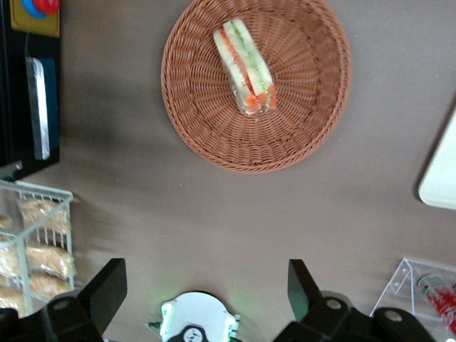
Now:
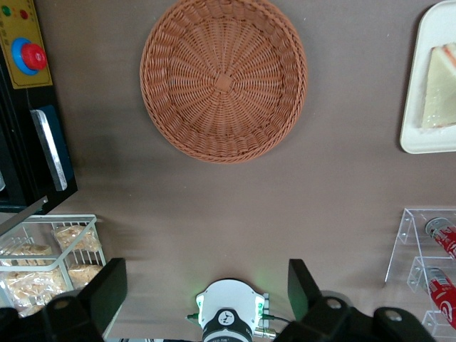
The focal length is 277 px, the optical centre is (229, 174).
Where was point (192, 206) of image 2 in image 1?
[183, 208]
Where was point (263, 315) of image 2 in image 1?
[231, 338]
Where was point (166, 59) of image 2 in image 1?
[196, 41]
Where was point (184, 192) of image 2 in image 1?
[178, 190]
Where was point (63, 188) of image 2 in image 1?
[43, 157]
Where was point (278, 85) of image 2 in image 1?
[311, 101]
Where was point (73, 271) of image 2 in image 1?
[32, 250]
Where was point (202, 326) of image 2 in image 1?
[164, 339]
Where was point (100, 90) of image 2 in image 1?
[112, 56]
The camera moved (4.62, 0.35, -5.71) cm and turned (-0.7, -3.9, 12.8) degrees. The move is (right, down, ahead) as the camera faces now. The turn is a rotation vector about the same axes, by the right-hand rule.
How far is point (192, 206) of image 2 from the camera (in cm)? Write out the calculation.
Same point in image 1: (183, 208)
Lens distortion: small
With the camera's turn undone = (183, 208) rotated by (0.7, 3.9, -12.8) degrees = (210, 212)
Parallax in x = 210 − 192 = 18 px
Pixels from centre = 210 − 229 = -19 px
Depth = (focal length × move right − pixels from centre × move ahead) / parallax = (277 × 4.62 − (-19) × (-5.71)) / 18 = (1279.74 − 108.49) / 18 = 1171.25 / 18 = 65.1 cm
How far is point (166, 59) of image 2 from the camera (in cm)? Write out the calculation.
Same point in image 1: (196, 41)
Lens distortion: small
With the camera's turn undone = (196, 41) rotated by (0.7, 3.9, -12.8) degrees = (186, 47)
Parallax in x = 186 − 166 = 20 px
Pixels from centre = 186 − 229 = -43 px
Depth = (focal length × move right − pixels from centre × move ahead) / parallax = (277 × 4.62 − (-43) × (-5.71)) / 20 = (1279.74 − 245.53) / 20 = 1034.21 / 20 = 51.7 cm
